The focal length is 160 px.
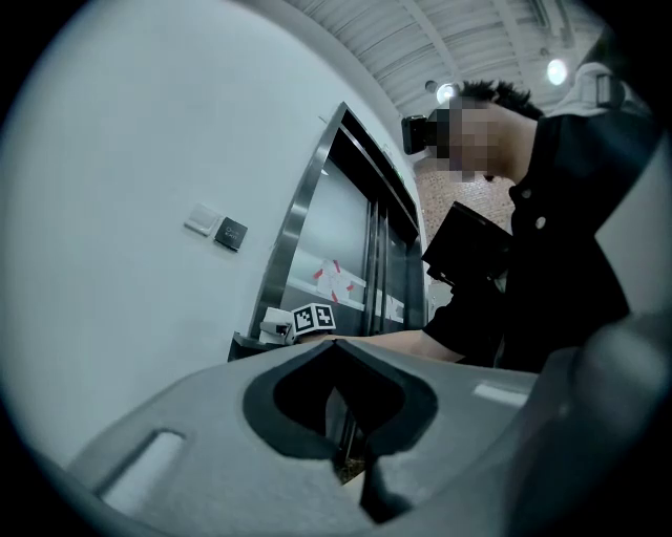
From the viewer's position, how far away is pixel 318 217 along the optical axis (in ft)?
3.511

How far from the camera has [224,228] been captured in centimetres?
44.7

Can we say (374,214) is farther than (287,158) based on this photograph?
Yes

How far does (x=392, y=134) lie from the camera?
3.221 m

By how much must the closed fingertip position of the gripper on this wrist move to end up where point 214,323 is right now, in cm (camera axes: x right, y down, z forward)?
(-37.4, 12.0, 27.8)

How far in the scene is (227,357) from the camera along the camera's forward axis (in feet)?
1.267

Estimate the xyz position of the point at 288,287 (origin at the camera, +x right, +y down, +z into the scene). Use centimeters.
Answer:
(-25.8, 11.6, 80.3)

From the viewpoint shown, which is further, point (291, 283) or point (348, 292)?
point (348, 292)

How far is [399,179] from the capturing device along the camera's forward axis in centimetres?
212.4

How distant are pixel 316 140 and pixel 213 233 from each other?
3.078 feet

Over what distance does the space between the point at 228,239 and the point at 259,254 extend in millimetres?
122

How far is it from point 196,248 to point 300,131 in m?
0.923

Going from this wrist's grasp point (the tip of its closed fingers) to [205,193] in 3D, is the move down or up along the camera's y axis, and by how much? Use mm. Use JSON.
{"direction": "up", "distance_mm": 296}

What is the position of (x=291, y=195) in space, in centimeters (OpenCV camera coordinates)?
(-21.4, -32.6, 68.3)

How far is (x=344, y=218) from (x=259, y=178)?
0.829 meters

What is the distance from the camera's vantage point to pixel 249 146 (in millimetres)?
550

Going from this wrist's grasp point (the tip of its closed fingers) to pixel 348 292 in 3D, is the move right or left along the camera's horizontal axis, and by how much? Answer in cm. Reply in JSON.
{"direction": "right", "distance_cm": 7.0}

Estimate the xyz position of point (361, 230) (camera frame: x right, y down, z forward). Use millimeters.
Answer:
(230, -340, 1479)

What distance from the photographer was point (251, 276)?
50.4 cm

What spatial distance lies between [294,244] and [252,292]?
236mm

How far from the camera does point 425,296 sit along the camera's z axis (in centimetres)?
198.6

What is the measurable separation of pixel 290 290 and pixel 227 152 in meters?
0.696

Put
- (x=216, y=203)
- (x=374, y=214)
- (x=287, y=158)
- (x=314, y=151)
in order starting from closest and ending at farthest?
(x=216, y=203), (x=287, y=158), (x=314, y=151), (x=374, y=214)

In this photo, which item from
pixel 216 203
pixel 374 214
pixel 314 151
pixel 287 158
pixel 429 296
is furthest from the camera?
pixel 429 296

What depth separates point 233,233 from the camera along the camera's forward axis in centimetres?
46.9

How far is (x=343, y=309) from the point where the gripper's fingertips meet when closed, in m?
1.014

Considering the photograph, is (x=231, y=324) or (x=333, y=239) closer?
(x=231, y=324)
